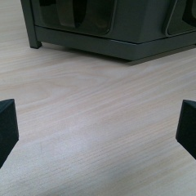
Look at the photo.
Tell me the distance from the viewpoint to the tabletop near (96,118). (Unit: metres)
0.138
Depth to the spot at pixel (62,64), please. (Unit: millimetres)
190
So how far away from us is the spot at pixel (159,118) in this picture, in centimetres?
14.3
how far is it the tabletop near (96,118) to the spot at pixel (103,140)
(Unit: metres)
0.020
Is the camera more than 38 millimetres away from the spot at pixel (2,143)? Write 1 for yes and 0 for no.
1
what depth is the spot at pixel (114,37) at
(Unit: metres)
0.176
